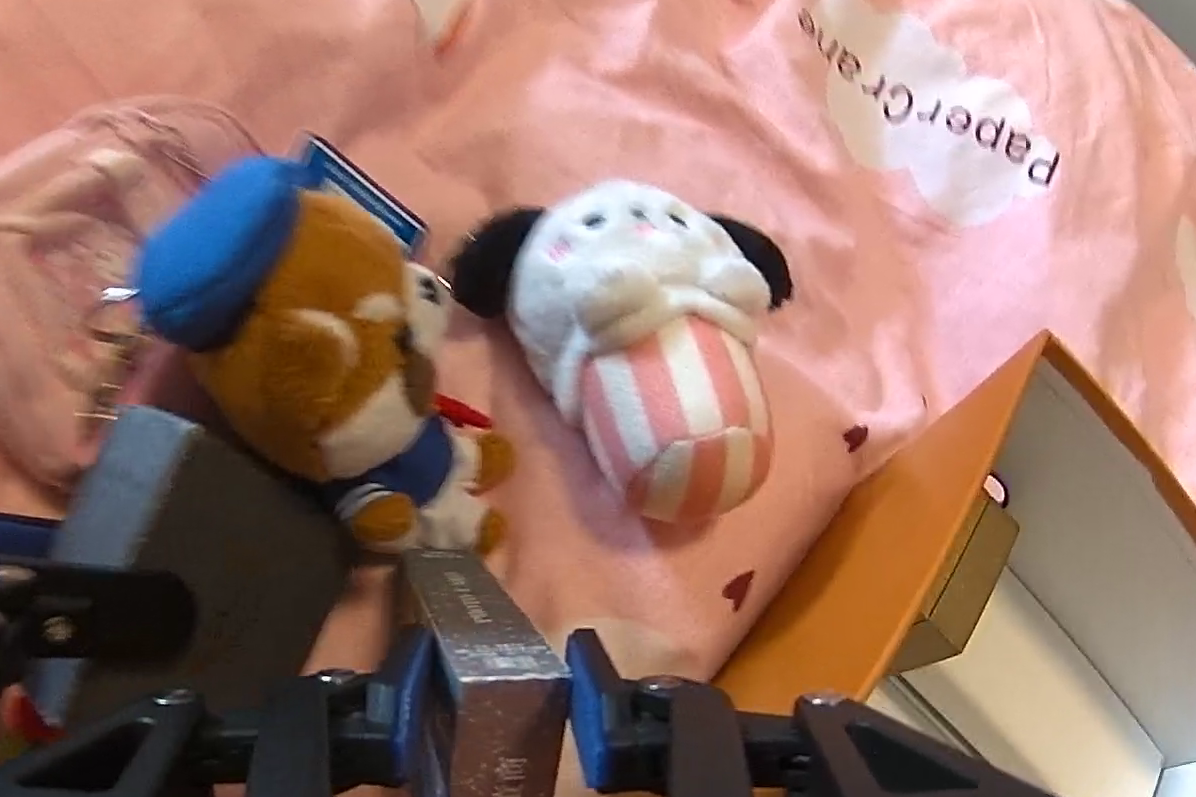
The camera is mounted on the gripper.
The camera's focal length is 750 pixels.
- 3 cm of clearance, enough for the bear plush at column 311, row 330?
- no
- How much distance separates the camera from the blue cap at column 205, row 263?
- ~14.2 cm
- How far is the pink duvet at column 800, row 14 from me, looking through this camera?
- ~33.6 cm
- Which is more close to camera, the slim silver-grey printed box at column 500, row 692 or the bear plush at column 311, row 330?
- the slim silver-grey printed box
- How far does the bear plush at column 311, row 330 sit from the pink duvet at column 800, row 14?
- ~35.5 cm
